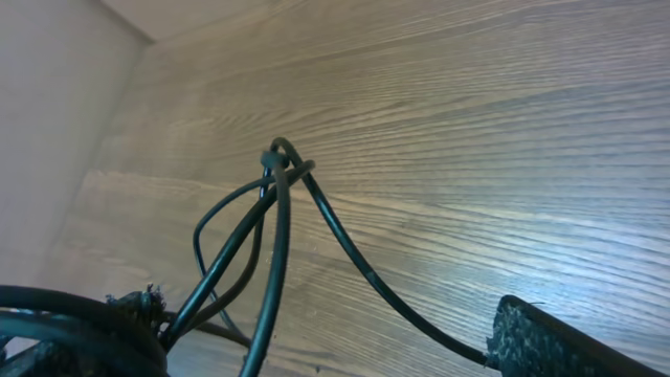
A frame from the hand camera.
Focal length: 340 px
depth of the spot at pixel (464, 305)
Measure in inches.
11.2
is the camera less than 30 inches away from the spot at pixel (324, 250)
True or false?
True.
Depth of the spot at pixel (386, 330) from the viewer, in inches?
12.3
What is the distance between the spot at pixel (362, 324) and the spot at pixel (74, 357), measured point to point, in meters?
0.291
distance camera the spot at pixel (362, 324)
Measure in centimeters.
32.6
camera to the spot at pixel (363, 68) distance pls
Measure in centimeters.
44.8
